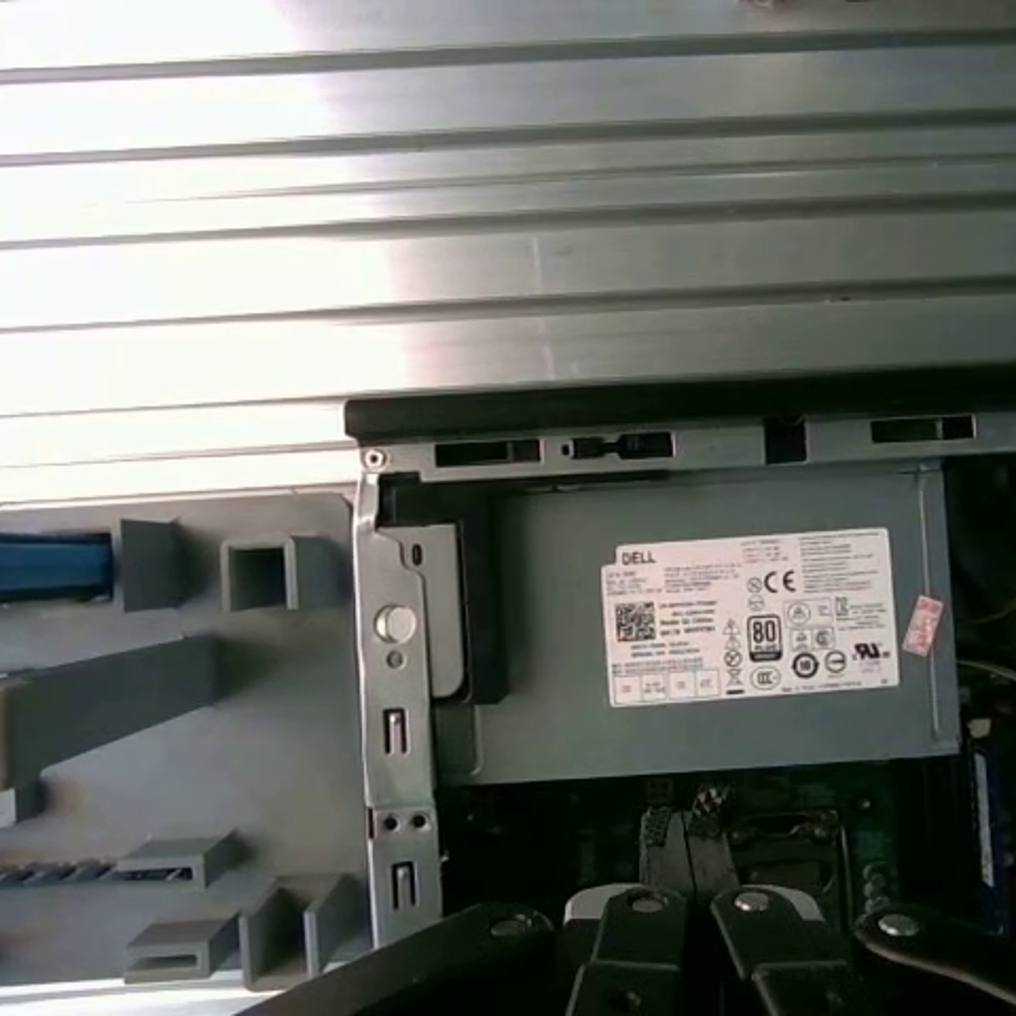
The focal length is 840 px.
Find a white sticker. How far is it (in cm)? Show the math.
Pixel: (752, 614)
Edge pixels: (606, 628), (891, 608)
Apparent size = sqrt((891 - 606)**2 + (628 - 608)**2) = 286 px
True size ~ 7.6 cm
Distance = focal length * true size / apparent size = 840 * 7.6 / 286 = 22.3 cm
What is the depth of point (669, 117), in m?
0.39
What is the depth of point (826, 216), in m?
0.39
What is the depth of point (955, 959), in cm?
9.2
